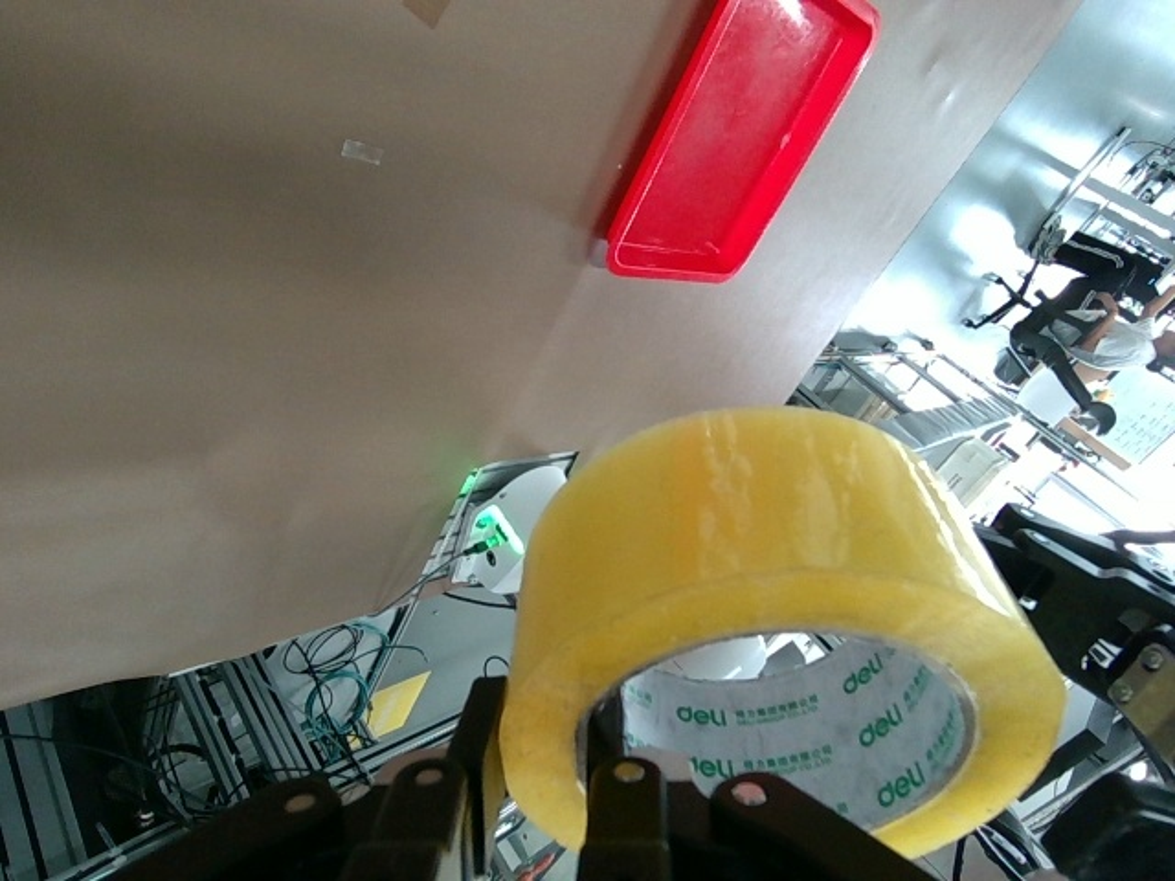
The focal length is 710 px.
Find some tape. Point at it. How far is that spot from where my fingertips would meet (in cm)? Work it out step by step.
Where the fingertips would meet: pixel (548, 717), depth ~ 16.4 cm
Tape: pixel (727, 524), depth ~ 11.6 cm
Ahead = object depth - fingertip depth = 11.6 - 16.4 = -4.8 cm
Right of the fingertips ~ 3.2 cm
Down from the fingertips ~ -5.0 cm
Distance = sqrt(ahead**2 + right**2 + down**2) = sqrt((-4.8)**2 + 3.2**2 + (-5.0)**2) = 7.6 cm
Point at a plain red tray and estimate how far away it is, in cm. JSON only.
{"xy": [773, 68], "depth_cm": 76.6}
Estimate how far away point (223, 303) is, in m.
0.540
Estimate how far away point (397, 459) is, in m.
0.812
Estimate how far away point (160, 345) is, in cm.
53.1
